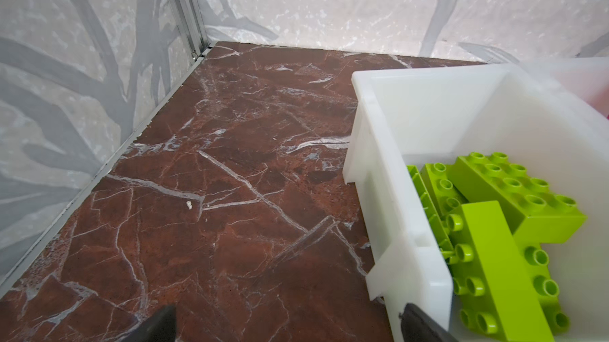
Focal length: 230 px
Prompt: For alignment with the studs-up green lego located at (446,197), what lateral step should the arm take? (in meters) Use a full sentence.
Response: The lateral shift required before the jaws line up with the studs-up green lego located at (446,197) is 0.120 meters to the right.

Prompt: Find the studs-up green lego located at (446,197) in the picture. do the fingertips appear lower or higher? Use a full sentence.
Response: The fingertips are lower in the picture.

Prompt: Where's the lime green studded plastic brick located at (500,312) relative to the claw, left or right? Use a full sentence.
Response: To line up with the lime green studded plastic brick located at (500,312), the gripper must shift right.

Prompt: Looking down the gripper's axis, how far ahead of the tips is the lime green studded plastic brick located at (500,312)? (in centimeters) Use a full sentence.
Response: The fingertips would draw even with the lime green studded plastic brick located at (500,312) after a forward move of 1.0 centimeters.

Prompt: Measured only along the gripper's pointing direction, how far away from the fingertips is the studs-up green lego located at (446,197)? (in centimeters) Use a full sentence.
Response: Along the gripper's pointing direction, the studs-up green lego located at (446,197) lies ahead of the fingertips by 8.7 centimeters.

